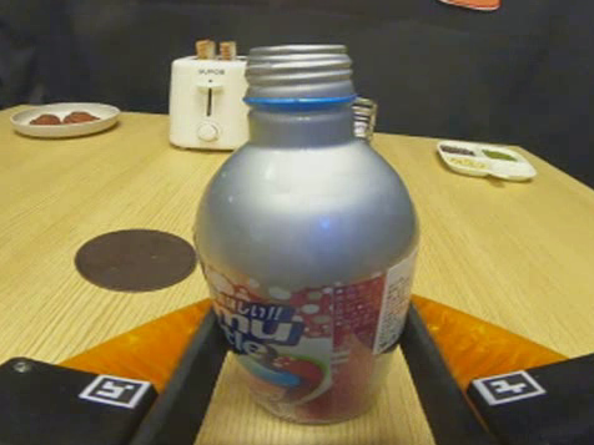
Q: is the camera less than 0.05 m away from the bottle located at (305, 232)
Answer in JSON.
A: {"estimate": false}
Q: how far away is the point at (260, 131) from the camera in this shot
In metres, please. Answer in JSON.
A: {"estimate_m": 0.105}
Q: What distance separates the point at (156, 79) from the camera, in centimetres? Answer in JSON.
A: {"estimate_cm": 91.5}
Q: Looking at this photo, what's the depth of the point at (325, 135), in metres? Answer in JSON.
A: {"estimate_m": 0.103}
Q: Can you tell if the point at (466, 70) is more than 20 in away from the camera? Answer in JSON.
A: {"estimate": true}
